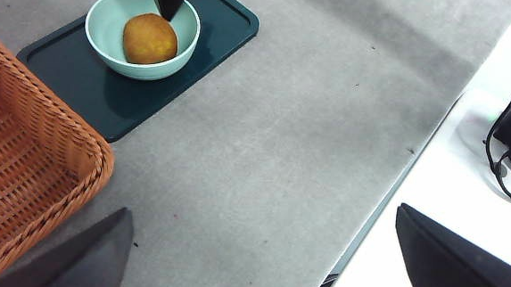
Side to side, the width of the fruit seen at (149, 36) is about 5.9 cm.
